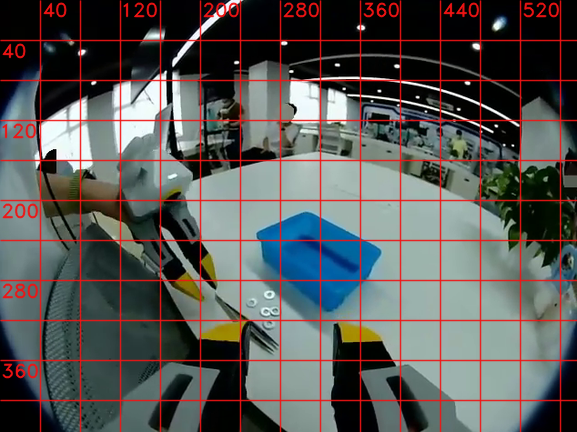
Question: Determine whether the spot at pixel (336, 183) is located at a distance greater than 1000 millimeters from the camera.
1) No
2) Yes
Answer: 1) No

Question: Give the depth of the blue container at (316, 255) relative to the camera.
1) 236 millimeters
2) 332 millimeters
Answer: 2) 332 millimeters

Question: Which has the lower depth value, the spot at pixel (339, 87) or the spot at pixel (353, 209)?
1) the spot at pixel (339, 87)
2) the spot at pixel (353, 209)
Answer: 2) the spot at pixel (353, 209)

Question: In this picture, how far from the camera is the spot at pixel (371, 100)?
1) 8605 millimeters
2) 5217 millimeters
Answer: 2) 5217 millimeters

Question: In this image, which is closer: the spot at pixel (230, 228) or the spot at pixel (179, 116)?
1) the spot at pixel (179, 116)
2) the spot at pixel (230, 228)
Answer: 2) the spot at pixel (230, 228)

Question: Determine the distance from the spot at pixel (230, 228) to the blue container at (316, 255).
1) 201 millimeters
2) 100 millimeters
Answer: 1) 201 millimeters

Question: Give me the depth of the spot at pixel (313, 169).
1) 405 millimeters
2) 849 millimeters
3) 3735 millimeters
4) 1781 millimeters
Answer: 2) 849 millimeters

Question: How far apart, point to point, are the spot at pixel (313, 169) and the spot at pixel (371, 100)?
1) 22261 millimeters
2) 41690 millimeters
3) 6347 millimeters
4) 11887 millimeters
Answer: 3) 6347 millimeters

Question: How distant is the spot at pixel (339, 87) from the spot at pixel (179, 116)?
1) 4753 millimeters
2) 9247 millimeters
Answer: 1) 4753 millimeters

